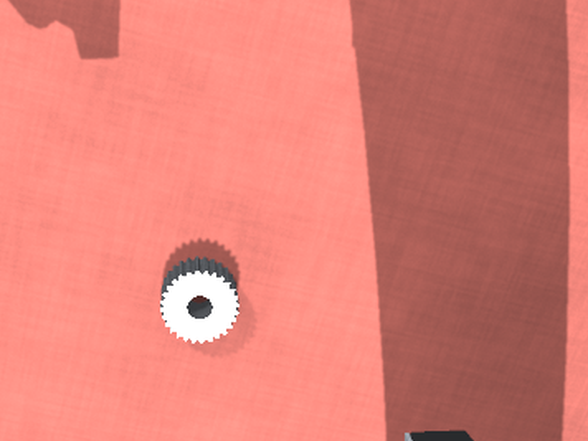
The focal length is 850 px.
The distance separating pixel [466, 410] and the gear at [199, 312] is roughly 10.0 centimeters.
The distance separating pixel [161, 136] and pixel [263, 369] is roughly 8.5 centimeters.
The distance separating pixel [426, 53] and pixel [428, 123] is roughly 2.1 centimeters.
